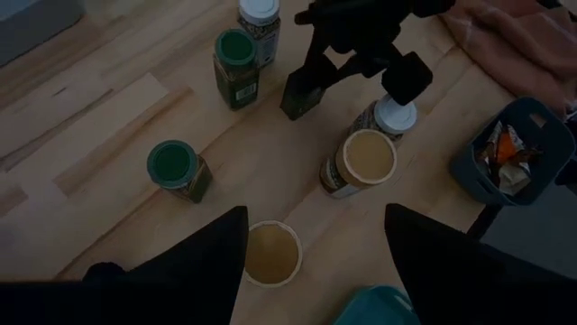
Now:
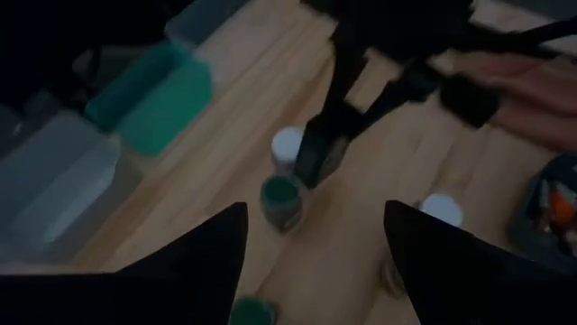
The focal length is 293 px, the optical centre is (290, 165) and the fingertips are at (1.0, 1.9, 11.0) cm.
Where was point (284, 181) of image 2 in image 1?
[242, 35]
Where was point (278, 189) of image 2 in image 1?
[234, 44]
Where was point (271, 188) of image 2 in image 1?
[228, 41]
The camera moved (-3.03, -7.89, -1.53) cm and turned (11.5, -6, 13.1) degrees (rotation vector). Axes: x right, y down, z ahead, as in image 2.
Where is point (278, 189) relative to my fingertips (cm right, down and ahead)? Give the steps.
Match in image 1: (234, 44)
Lens distortion: small
Without the rotation = (234, 44) rotated by (-11.5, 6, -13.1) degrees = (250, 120)
Shift in y = 120 - 189 = -69 px
Pixels from centre = 120 - 165 = -45 px
Depth = (focal length * move down - pixels from centre * move ahead) / shift = (293 * (-7.89) - (-45) * (-1.53)) / (-69) = (-2311.77 - 68.85) / (-69) = -2380.62 / (-69) = 34.5 cm
Right of the camera = (x - centre x) * depth / focal length = (278 - 290) * 34.5 / 293 = -1.4 cm
Down from the camera = (y - centre y) * depth / focal length = (189 - 165) * 34.5 / 293 = 2.8 cm
Offset = (right, down, depth) - fingertips = (-1.4, 2.8, 34.5) - (1.0, 1.9, 11.0) = (-2.4, 0.9, 23.5) cm
Between the fingers? no
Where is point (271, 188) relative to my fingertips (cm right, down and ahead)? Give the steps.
Match in image 1: (228, 41)
Lens distortion: small
Without the rotation = (228, 41) rotated by (-11.5, 6, -13.1) degrees = (244, 119)
Shift in y = 119 - 188 = -69 px
Pixels from centre = 119 - 165 = -46 px
Depth = (focal length * move down - pixels from centre * move ahead) / shift = (293 * (-7.89) - (-46) * (-1.53)) / (-69) = (-2311.77 - 70.38) / (-69) = -2382.15 / (-69) = 34.5 cm
Right of the camera = (x - centre x) * depth / focal length = (271 - 290) * 34.5 / 293 = -2.2 cm
Down from the camera = (y - centre y) * depth / focal length = (188 - 165) * 34.5 / 293 = 2.7 cm
Offset = (right, down, depth) - fingertips = (-2.2, 2.7, 34.5) - (1.0, 1.9, 11.0) = (-3.2, 0.8, 23.5) cm
Between the fingers? no
